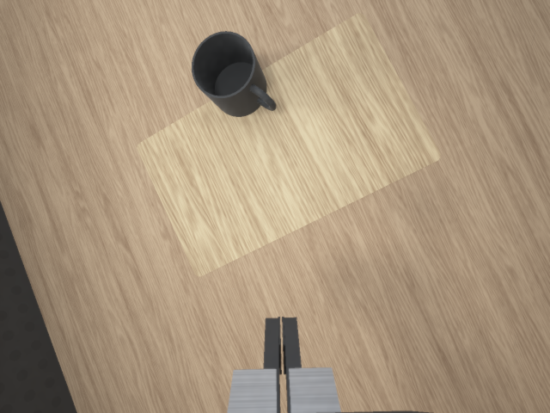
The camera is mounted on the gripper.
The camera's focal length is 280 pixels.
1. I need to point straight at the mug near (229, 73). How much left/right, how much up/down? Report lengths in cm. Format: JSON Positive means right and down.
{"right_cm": -7.6, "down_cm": -13.1}
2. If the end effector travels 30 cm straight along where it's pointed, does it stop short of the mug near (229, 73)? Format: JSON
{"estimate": true}
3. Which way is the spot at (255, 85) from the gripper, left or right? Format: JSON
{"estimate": "left"}
